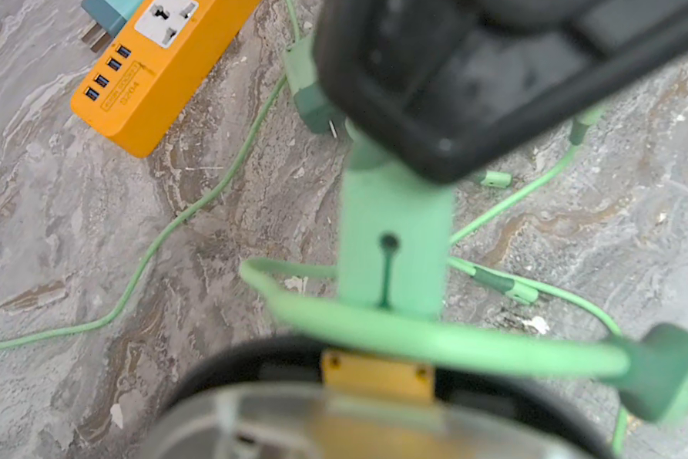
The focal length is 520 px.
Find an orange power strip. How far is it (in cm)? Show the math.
Location: (133, 95)
Edges: (144, 2), (220, 57)
Size in the image = sqrt((220 - 144)^2 + (57 - 2)^2) = 94 px
Physical size ≈ 5.6 cm
Depth = focal length * physical size / size in the image = 520 * 5.6 / 94 = 31.0 cm
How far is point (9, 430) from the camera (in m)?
0.288
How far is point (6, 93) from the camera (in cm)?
37.6
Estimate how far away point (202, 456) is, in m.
0.063
